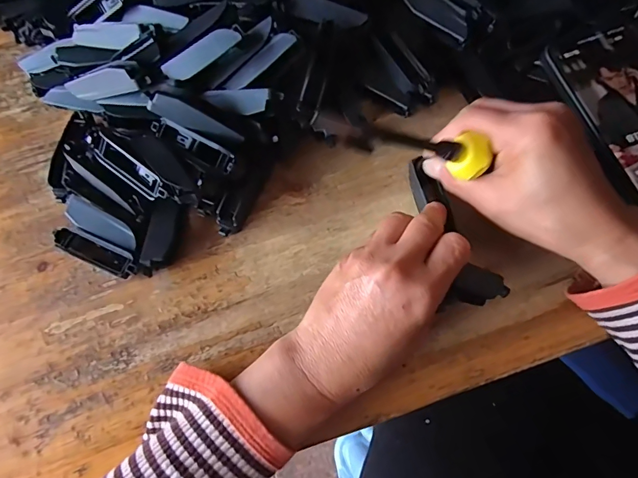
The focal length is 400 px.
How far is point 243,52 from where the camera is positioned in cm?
28.8

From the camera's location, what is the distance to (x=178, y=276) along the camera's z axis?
0.288 metres

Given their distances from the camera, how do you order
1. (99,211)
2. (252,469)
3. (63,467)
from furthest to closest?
(99,211) > (63,467) > (252,469)

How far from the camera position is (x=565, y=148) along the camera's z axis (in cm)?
21.0

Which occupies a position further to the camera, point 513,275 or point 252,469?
point 513,275

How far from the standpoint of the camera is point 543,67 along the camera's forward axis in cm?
32.1

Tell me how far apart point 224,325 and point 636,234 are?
24.9 centimetres

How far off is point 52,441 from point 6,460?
0.028 metres

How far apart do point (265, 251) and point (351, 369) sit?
0.373 ft

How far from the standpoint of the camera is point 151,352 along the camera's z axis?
27.1 cm

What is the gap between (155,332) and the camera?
0.276 meters

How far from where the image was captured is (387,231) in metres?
0.239

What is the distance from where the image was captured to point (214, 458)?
204 millimetres

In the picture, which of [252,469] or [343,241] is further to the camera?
[343,241]

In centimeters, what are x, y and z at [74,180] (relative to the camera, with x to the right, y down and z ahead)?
(-18.1, -4.4, 30.0)

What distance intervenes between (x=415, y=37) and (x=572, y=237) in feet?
0.688

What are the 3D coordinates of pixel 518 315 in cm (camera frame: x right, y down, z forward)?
(13.4, 5.2, 27.2)

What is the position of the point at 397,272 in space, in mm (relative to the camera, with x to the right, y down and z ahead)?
(41, 18, 211)

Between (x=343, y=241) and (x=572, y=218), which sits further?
(x=343, y=241)

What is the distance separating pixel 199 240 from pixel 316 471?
802mm

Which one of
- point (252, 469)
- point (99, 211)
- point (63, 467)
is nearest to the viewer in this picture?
point (252, 469)

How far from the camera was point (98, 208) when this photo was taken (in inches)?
11.48

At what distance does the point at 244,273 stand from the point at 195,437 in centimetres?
11.2
